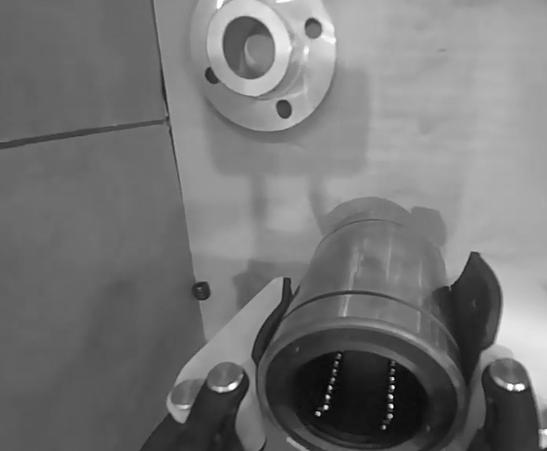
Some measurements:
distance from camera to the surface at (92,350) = 133 mm.
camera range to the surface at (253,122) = 161 mm.
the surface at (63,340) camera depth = 120 mm.
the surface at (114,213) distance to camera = 145 mm.
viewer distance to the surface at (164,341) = 175 mm.
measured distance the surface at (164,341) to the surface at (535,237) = 172 mm.
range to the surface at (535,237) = 149 mm.
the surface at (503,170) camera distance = 145 mm.
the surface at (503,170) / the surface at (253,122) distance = 103 mm.
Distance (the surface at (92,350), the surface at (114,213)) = 47 mm.
